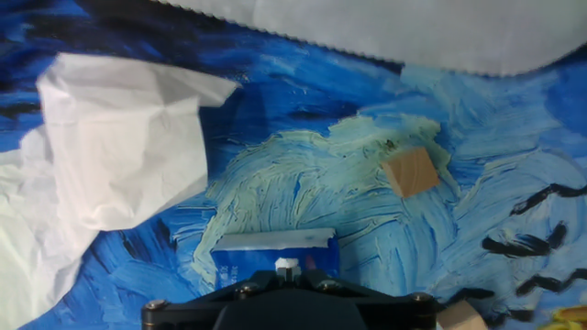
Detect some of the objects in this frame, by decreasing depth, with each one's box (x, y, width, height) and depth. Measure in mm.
1. white paper sheet: [159, 0, 428, 75], 318 mm
2. wooden block: [382, 148, 57, 49], 303 mm
3. blue tissue packet: [211, 228, 128, 62], 289 mm
4. crumpled white tissue: [0, 54, 237, 275], 259 mm

